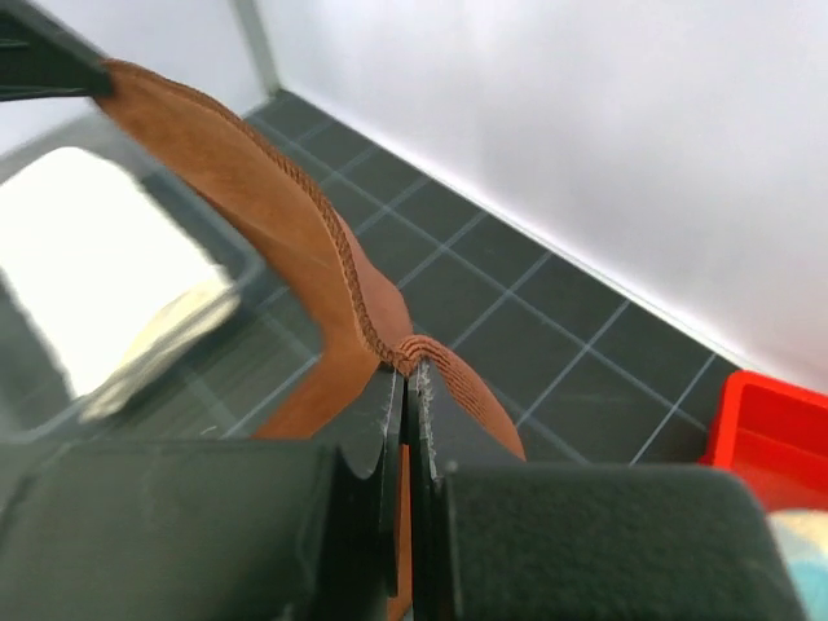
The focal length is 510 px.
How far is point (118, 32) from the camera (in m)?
0.678
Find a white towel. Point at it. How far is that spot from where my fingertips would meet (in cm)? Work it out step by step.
Where the fingertips would meet: at (406, 371), depth ≈ 14.9 cm
White towel: at (105, 274), depth ≈ 60.1 cm
Ahead = object depth − fingertip depth = 60.1 − 14.9 = 45.2 cm
Right of the fingertips ≈ -36.9 cm
Down from the fingertips ≈ -6.0 cm
Distance = √(ahead² + right² + down²) = √(45.2² + (-36.9)² + (-6.0)²) = 58.7 cm
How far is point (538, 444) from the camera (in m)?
0.505
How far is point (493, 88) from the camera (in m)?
0.553
